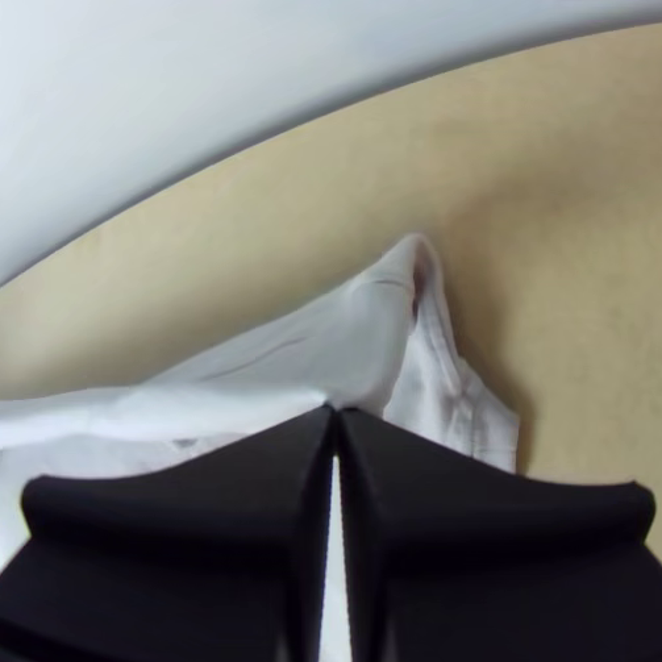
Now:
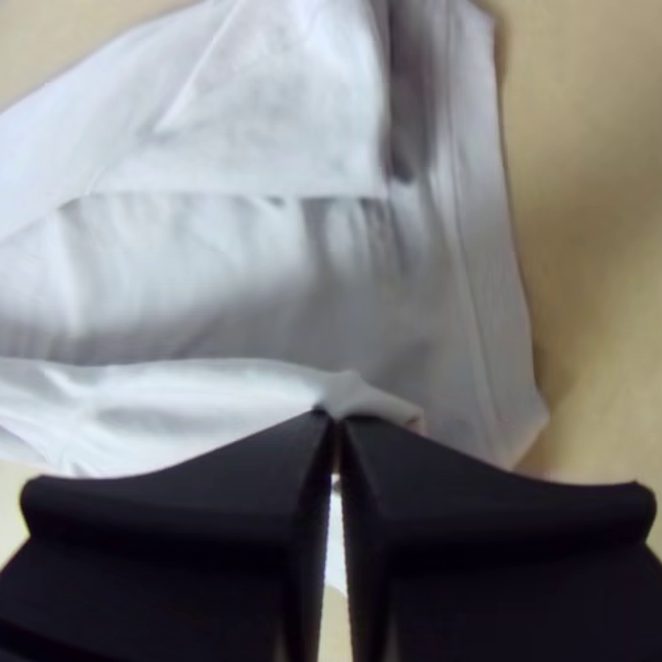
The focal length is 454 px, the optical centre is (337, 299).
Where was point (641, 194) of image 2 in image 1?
hidden
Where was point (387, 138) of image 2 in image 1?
hidden
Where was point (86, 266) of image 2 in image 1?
hidden
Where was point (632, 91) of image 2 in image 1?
[644, 461]
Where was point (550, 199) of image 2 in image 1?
hidden
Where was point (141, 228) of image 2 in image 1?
hidden
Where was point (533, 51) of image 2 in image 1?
[552, 439]
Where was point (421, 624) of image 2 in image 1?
on the gripper
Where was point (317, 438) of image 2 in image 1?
on the gripper
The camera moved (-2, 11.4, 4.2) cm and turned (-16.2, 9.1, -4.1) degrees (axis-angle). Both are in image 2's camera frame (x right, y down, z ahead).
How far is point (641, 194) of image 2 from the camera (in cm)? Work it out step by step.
Same point in image 1: hidden, so can't triangulate
Estimated depth: about 14.4 cm
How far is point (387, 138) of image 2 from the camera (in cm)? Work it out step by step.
Same point in image 1: hidden, so can't triangulate
Estimated depth: about 15.8 cm
